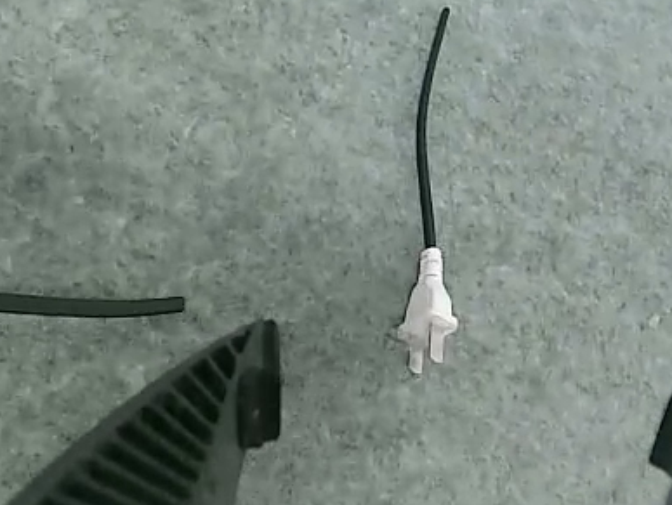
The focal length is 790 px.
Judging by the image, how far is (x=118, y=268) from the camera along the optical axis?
0.857 feet

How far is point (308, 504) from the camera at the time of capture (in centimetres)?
27.7

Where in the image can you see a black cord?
(426, 188)

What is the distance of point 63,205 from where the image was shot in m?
0.257

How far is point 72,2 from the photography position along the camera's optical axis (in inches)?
10.88

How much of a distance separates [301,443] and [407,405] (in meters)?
0.048

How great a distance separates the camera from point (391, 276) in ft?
1.044

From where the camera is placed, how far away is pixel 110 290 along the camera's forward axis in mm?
258

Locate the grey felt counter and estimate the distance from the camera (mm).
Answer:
[613,146], 420 mm

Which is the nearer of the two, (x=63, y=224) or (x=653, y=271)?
(x=63, y=224)

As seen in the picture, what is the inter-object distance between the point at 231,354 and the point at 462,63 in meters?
0.286

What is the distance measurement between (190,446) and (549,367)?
275 mm

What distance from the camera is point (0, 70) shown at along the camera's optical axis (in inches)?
10.16

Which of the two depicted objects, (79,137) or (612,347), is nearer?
(79,137)

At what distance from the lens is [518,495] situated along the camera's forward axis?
32.4 cm

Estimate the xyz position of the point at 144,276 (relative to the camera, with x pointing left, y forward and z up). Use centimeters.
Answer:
(6.4, 26.5, -0.8)

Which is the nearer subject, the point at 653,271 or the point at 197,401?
the point at 197,401

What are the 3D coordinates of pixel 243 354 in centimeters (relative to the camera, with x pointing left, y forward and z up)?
(1.4, 12.2, -1.6)

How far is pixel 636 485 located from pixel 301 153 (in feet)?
0.690
